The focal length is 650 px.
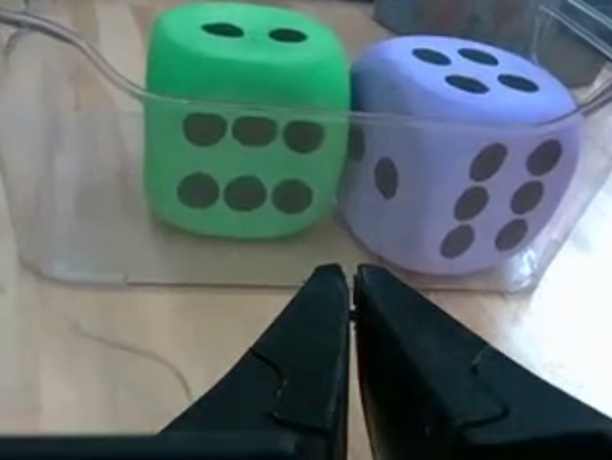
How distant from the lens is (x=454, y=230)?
0.859 ft

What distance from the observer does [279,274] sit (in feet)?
0.881

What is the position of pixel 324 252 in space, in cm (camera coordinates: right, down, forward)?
(0.7, 0.9, 26.7)

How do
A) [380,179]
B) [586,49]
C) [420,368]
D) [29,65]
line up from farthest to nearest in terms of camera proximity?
[586,49] > [380,179] > [29,65] > [420,368]

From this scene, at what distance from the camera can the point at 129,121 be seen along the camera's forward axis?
210 millimetres

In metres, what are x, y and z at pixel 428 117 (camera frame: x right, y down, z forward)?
(0.048, -0.044, 0.254)

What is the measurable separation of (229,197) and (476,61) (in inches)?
5.03

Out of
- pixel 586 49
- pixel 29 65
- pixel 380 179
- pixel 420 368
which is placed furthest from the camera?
pixel 586 49

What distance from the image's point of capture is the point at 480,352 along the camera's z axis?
0.074 metres

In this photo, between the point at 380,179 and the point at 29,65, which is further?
the point at 380,179

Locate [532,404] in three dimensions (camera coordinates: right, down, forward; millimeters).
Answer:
(21, 16, 63)

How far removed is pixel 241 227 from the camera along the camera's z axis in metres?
0.249

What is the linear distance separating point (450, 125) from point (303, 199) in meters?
0.060

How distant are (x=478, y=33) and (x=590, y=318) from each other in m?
0.235

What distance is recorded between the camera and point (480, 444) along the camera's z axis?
2.16 inches

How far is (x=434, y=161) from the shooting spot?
9.41 inches

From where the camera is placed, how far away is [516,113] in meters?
0.249

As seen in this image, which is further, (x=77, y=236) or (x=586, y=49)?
(x=586, y=49)

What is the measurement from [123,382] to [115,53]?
271 millimetres

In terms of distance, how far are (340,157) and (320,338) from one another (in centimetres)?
16.0

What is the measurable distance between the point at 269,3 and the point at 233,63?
33.6cm

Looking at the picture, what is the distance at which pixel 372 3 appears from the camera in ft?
1.919
